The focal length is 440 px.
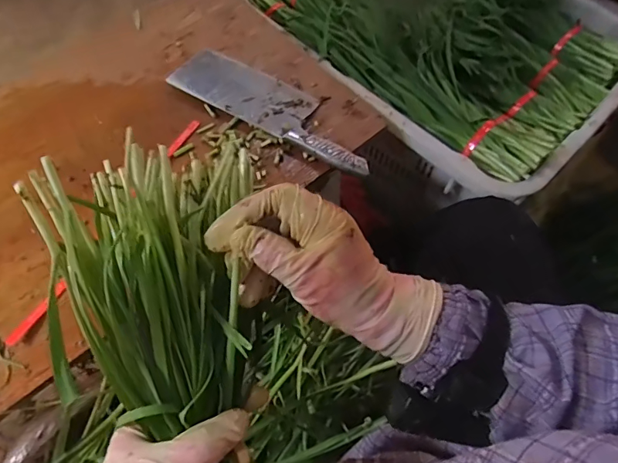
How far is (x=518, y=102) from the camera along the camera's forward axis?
27.07 inches

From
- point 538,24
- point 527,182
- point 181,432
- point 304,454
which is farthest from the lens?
point 538,24

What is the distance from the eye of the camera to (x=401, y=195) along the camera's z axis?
755 mm

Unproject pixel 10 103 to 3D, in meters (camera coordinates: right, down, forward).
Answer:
(-0.408, -0.175, 0.607)

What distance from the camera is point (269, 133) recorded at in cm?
58.7

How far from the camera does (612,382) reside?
0.27 m

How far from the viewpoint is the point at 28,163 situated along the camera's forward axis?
0.56 m

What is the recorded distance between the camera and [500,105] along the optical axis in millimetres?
688

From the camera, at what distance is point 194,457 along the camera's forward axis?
26.5 centimetres

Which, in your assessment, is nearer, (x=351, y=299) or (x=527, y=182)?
(x=351, y=299)

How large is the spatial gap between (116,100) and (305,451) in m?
0.51

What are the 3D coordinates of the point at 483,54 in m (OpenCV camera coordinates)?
(0.268, -0.272, 0.680)

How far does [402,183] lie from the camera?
2.408 ft

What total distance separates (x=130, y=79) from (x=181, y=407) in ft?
1.67

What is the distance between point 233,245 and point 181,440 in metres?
0.12

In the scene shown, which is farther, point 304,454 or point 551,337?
point 304,454

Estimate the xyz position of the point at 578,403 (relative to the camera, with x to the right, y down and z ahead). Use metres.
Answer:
(0.165, 0.106, 0.271)

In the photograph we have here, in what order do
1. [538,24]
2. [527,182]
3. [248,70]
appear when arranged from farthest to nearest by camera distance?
[538,24] → [248,70] → [527,182]

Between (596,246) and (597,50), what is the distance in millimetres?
343

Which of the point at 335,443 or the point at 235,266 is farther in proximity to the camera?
the point at 335,443

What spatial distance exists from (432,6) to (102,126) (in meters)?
0.54

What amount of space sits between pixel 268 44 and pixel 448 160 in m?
0.32

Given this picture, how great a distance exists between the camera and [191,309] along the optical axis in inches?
11.55
